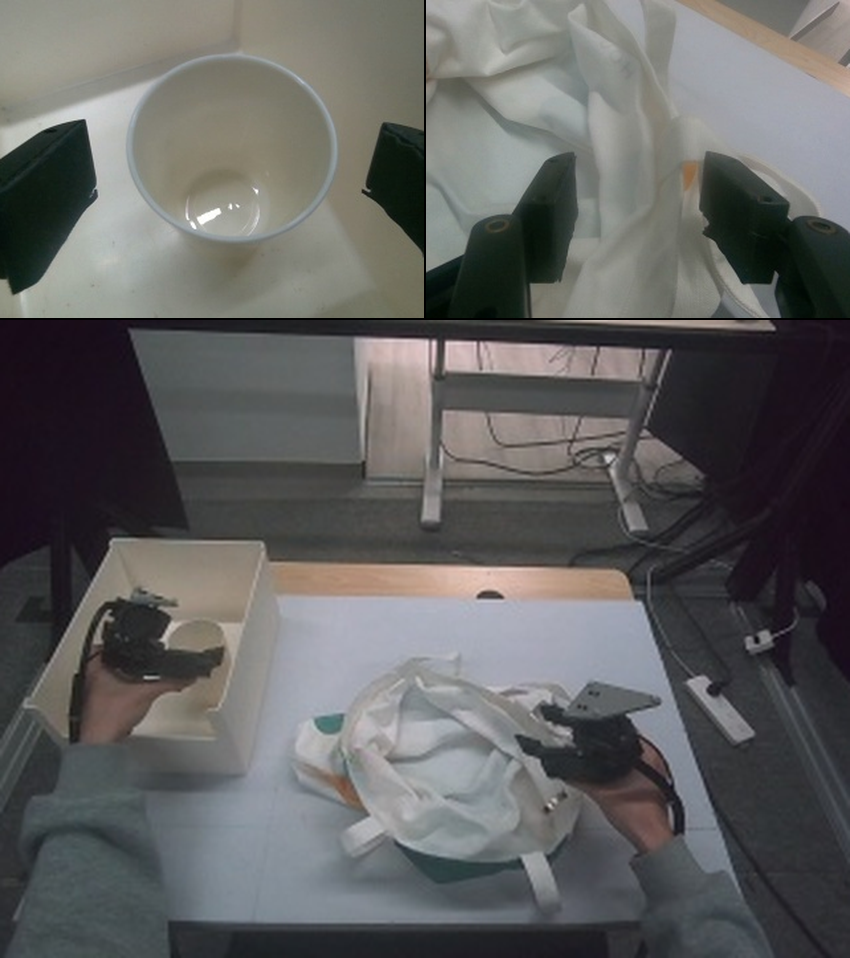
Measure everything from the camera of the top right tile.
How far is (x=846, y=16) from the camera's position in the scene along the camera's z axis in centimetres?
201.9

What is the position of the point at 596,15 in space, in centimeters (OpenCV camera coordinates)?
(-2.9, -9.9, 19.5)

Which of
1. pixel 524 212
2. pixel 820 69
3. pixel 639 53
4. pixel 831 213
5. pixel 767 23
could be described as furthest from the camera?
pixel 767 23

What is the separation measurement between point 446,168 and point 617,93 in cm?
12.9

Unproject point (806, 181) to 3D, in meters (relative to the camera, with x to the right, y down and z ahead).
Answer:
(0.136, 0.019, 0.245)

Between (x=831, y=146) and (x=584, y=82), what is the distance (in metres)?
0.228

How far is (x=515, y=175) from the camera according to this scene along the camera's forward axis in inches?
7.78

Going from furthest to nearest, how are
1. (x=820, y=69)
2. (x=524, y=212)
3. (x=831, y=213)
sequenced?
(x=820, y=69) → (x=831, y=213) → (x=524, y=212)

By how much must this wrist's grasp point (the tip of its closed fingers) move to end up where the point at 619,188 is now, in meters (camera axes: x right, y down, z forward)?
(-0.010, 0.011, 0.060)

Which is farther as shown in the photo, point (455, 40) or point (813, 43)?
point (813, 43)

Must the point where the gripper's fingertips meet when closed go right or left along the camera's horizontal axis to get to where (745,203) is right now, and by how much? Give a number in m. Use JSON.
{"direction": "right", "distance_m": 0.029}

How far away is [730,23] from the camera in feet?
1.422

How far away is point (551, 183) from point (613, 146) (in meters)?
0.102

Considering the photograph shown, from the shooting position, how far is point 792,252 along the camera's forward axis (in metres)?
0.068

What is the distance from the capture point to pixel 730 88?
306 millimetres

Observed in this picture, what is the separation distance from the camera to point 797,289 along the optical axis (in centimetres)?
6.6

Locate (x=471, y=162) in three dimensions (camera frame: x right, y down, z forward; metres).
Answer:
(-0.119, 0.002, 0.196)

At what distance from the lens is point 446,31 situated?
7.37 inches

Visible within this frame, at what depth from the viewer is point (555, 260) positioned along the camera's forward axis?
0.074 metres

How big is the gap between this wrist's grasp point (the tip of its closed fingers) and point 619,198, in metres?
0.061

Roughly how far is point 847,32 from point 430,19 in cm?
233.5

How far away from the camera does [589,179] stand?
19.6 centimetres

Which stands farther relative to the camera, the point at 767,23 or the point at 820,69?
the point at 767,23

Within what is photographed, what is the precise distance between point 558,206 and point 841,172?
10.40 inches

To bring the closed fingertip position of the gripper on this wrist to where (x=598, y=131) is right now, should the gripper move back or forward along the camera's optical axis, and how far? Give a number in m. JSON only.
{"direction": "forward", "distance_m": 0.072}

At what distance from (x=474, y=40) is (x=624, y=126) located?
0.131 metres

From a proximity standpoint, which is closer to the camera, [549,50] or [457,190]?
[457,190]
